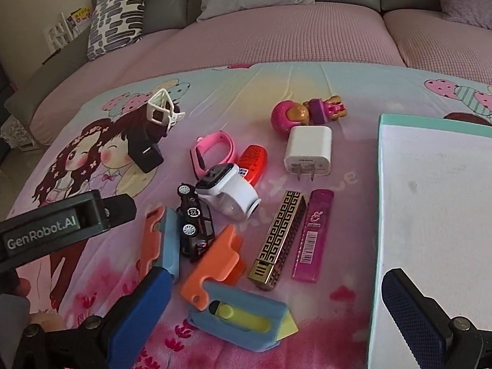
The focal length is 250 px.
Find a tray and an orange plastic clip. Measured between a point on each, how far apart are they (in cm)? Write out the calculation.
Tray: at (490, 215), depth ≈ 16.6 cm
Orange plastic clip: at (220, 264), depth ≈ 18.0 cm
Gap across the image ≈ 23.7 cm
Depth gap = 18.0 - 16.6 = 1.4 cm
Total distance = √(gap across the image² + depth gap²) = √(23.7² + 1.4²) = 23.7 cm
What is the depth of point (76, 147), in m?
0.35
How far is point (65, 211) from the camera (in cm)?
8.3
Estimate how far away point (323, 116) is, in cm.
24.9
